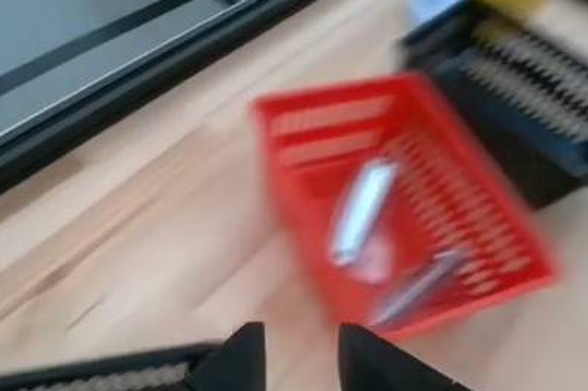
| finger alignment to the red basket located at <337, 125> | Right 37 mm, up 35 mm. |
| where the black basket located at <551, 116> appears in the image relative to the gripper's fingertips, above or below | Above. |
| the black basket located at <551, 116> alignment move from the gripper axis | Right 211 mm, up 37 mm. |
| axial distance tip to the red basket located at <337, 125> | 215 mm. |
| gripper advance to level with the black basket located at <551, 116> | 286 mm. |
